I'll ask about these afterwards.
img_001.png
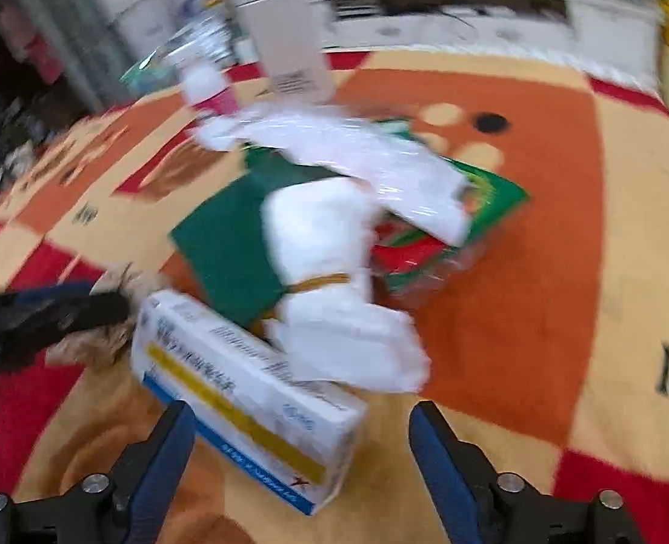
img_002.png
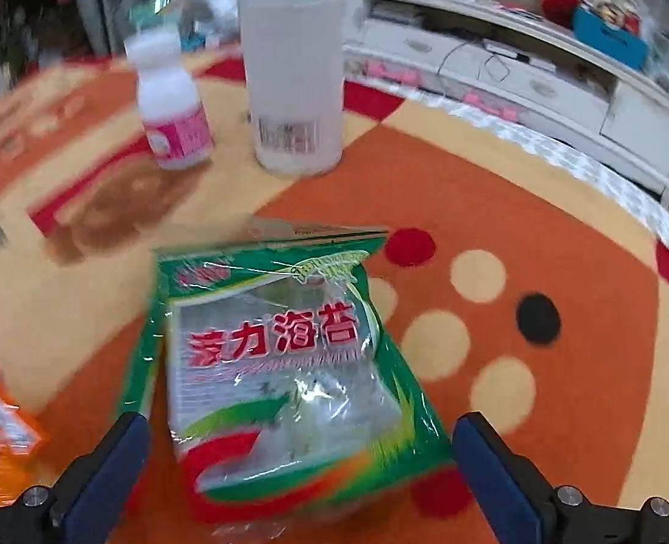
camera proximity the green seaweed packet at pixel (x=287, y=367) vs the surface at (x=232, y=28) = The green seaweed packet at pixel (x=287, y=367).
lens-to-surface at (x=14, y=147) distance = 332 millimeters.
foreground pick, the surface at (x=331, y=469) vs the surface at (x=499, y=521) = The surface at (x=499, y=521).
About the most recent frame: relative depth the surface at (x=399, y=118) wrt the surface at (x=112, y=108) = -51 millimeters.
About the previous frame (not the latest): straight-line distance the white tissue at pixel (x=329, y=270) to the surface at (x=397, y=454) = 74 millimeters.
